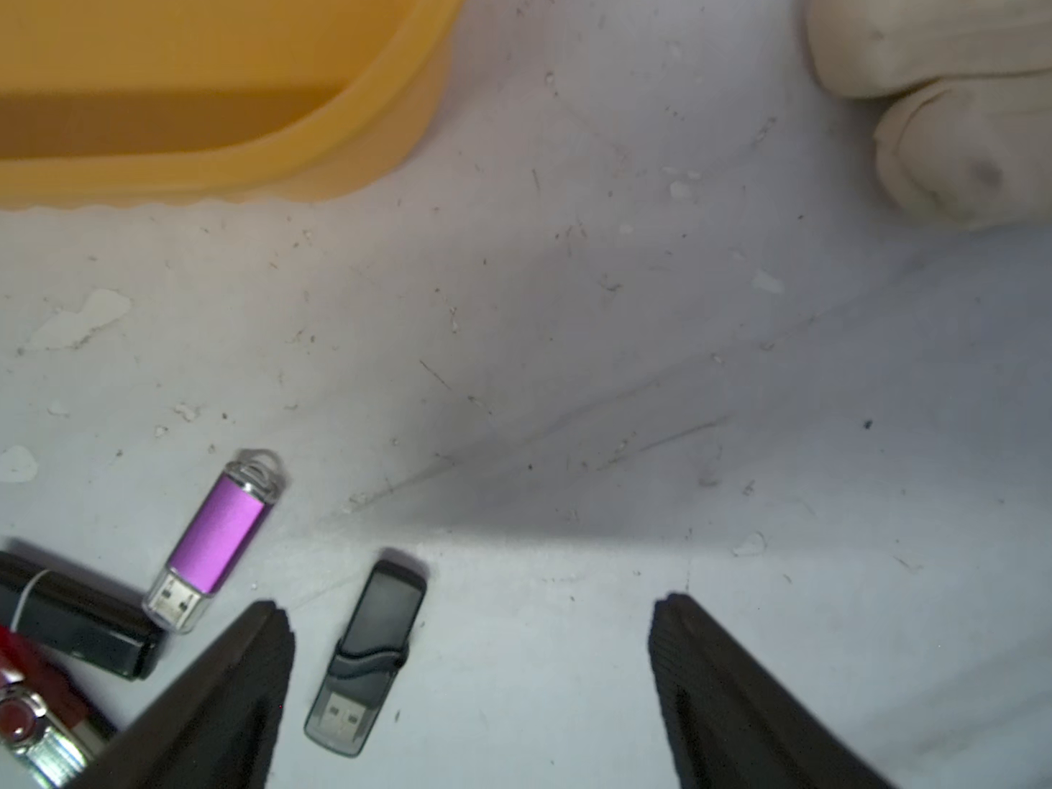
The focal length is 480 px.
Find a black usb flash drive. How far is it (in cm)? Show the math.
Position in the image: (371, 654)
Edge pixels: (338, 639), (401, 667)
Size in the image = √((401 - 338)² + (667 - 639)²) = 69 px
True size ≈ 2.0 cm
Distance from the camera = focal length × true size / size in the image = 480 × 2.0 / 69 = 13.9 cm
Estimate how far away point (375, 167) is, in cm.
14.0
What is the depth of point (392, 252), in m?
0.144
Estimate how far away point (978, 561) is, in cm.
14.4
